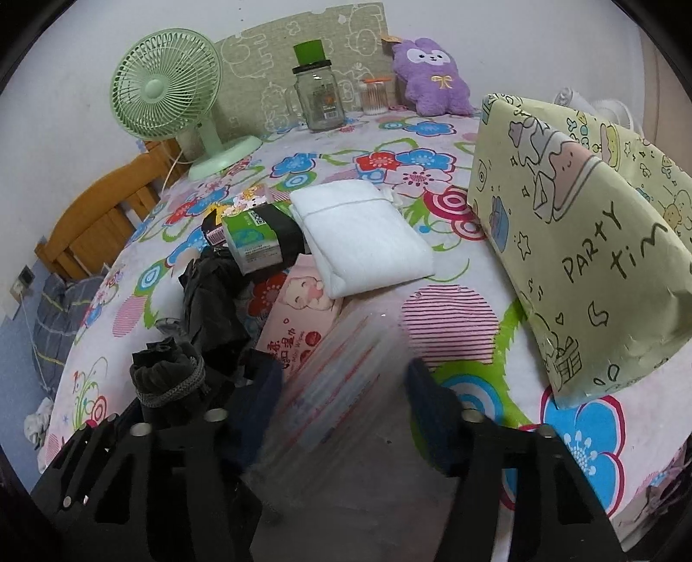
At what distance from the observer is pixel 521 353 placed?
11.5 centimetres

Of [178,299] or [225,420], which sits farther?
[178,299]

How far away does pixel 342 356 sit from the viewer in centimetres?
12.9

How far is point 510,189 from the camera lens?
0.362 feet

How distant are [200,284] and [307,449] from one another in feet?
0.375

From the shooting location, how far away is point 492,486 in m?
0.044

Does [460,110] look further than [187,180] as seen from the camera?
No

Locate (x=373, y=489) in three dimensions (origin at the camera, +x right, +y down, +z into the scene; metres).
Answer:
(0.013, 0.083, 0.093)

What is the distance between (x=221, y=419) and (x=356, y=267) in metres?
0.095

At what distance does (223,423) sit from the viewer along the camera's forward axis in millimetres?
71

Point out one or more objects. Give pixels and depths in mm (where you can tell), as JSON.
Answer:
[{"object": "clear plastic pack", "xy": [346, 346]}, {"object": "pink wipes pack", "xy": [302, 311], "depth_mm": 151}, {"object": "white folded cloth", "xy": [363, 233], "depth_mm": 147}, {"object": "green tissue pack", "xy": [255, 233], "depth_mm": 167}]

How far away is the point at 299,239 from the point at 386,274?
0.070m

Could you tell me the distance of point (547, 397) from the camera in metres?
0.096

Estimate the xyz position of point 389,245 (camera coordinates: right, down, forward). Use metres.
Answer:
(0.026, -0.028, 0.146)

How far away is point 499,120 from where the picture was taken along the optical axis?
99mm

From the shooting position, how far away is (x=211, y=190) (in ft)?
1.188

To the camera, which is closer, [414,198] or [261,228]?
[261,228]

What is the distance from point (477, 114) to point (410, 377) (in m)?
0.543
